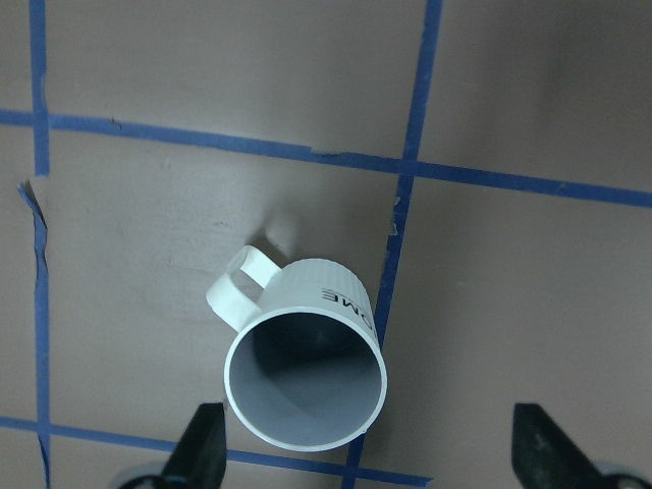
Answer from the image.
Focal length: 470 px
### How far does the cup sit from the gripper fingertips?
11.4 cm

